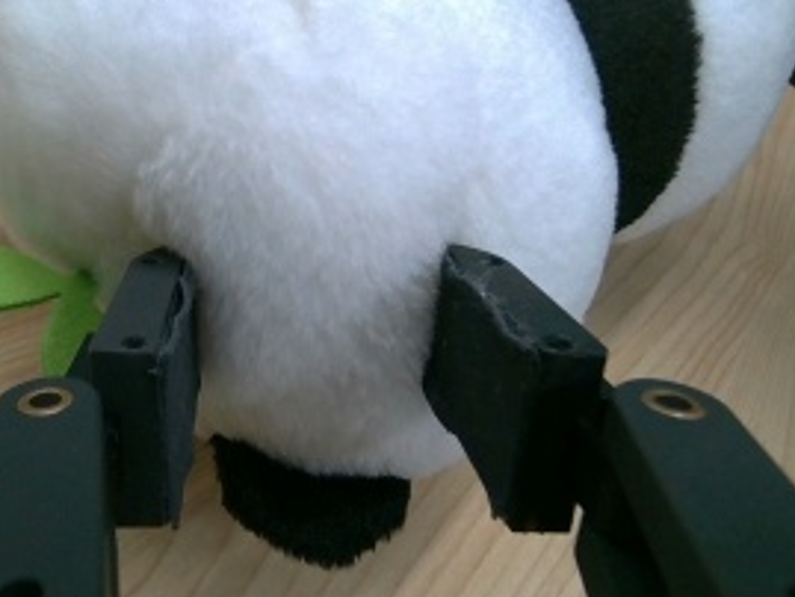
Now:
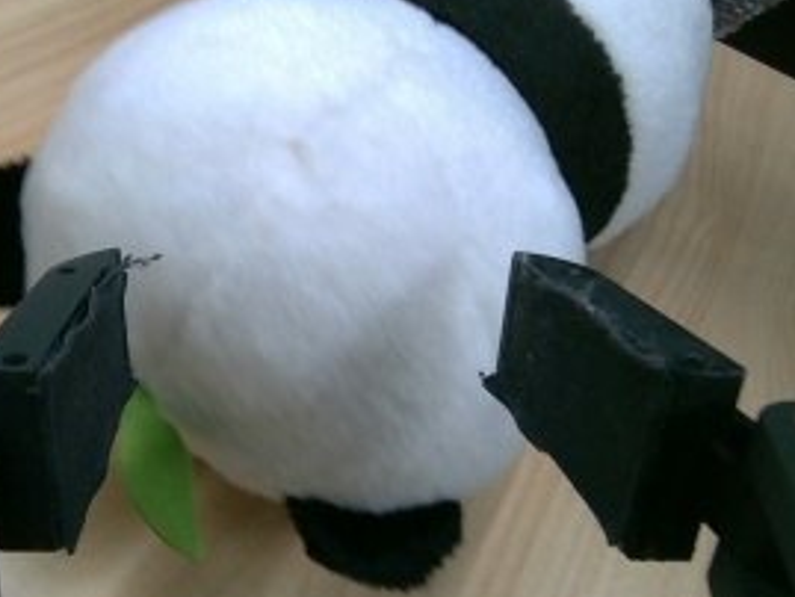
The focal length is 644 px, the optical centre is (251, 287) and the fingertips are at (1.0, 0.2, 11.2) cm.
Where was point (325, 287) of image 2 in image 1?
[302, 179]
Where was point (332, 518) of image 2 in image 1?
[259, 469]
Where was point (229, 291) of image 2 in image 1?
[182, 161]
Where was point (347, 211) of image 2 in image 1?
[347, 94]
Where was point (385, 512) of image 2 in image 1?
[321, 474]
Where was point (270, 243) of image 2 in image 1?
[244, 110]
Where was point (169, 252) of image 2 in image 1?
[121, 104]
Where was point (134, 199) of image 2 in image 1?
[92, 34]
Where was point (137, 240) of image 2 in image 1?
[88, 87]
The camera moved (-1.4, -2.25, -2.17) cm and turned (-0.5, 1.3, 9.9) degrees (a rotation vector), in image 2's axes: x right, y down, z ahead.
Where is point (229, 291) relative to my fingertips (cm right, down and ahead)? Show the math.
Same point in image 1: (182, 161)
Lens distortion: small
Without the rotation = (182, 161) rotated by (0.5, -1.3, -9.9) degrees = (146, 170)
Shift in y = 170 - 291 = -121 px
Pixels from centre = 170 - 287 = -117 px
Depth = (focal length * move down - pixels from centre * move ahead) / shift = (644 * (-2.25) - (-117) * (-2.17)) / (-121) = (-1449 - 253.89) / (-121) = -1702.89 / (-121) = 14.1 cm
Right of the camera = (x - centre x) * depth / focal length = (229 - 251) * 14.1 / 644 = -0.5 cm
Down from the camera = (y - centre y) * depth / focal length = (291 - 287) * 14.1 / 644 = 0.1 cm
From the fingertips = (right, down, depth) - fingertips = (-0.5, 0.1, 14.1) - (1.0, 0.2, 11.2) = (-1.5, -0.1, 2.9) cm
Would the fingertips close on that exact spot? no
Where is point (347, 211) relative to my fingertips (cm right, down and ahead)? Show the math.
Same point in image 1: (347, 94)
Lens distortion: small
Without the rotation = (347, 94) rotated by (0.5, -1.3, -9.9) degrees = (297, 76)
Shift in y = 76 - 211 = -135 px
Pixels from centre = 76 - 287 = -211 px
Depth = (focal length * move down - pixels from centre * move ahead) / shift = (644 * (-2.25) - (-211) * (-2.17)) / (-135) = (-1449 - 457.87) / (-135) = -1906.87 / (-135) = 14.1 cm
Right of the camera = (x - centre x) * depth / focal length = (347 - 251) * 14.1 / 644 = 2.1 cm
Down from the camera = (y - centre y) * depth / focal length = (211 - 287) * 14.1 / 644 = -1.7 cm
From the fingertips = (right, down, depth) - fingertips = (2.1, -1.7, 14.1) - (1.0, 0.2, 11.2) = (1.1, -1.9, 2.9) cm
Would the fingertips close on that exact spot? no
